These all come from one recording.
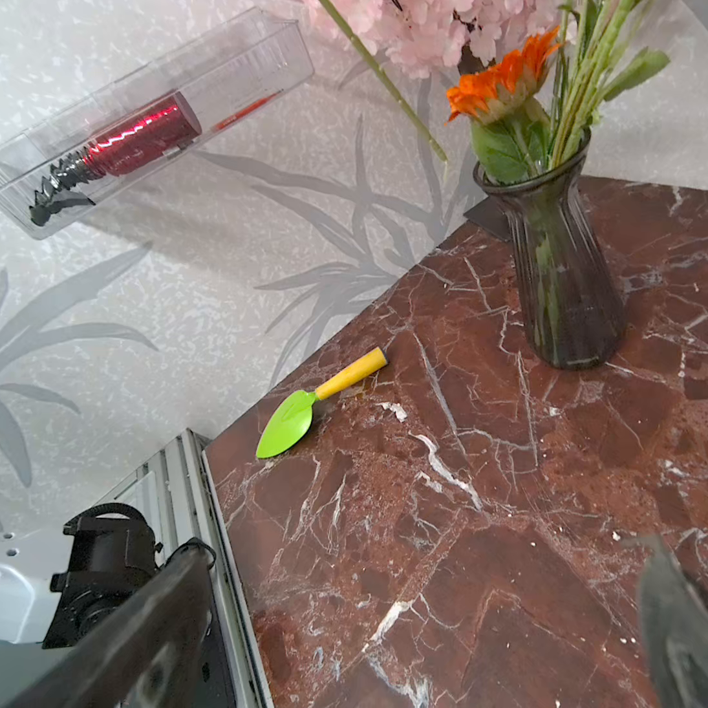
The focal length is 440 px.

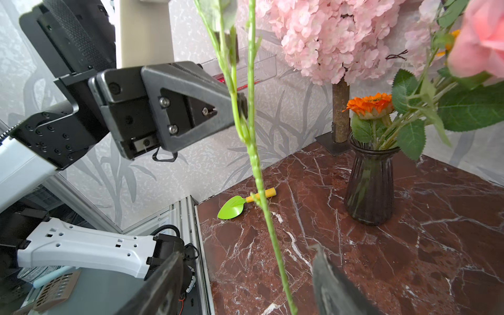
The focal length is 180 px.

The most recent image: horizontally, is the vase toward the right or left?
right
